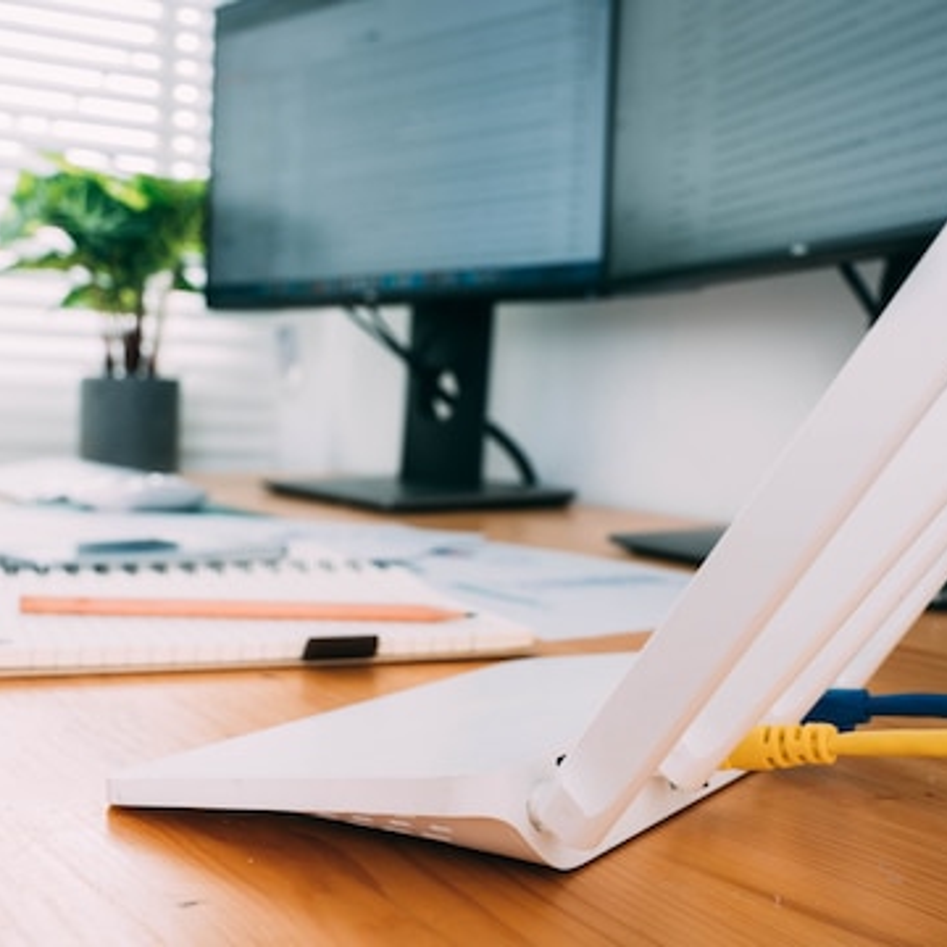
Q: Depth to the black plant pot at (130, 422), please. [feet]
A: 4.3 feet
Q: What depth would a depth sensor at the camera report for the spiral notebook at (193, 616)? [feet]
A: 2.1 feet
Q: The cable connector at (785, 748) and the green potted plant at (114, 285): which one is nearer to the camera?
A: the cable connector
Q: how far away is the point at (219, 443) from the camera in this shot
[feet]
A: 5.0 feet
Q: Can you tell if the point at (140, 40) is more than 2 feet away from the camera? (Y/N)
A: Y
